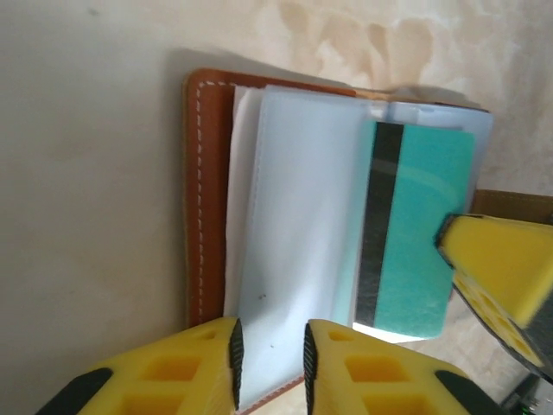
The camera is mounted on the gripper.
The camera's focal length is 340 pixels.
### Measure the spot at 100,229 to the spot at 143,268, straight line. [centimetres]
1.4 cm

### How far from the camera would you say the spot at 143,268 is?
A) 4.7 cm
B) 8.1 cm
B

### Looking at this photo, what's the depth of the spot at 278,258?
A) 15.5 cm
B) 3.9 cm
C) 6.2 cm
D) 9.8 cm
D

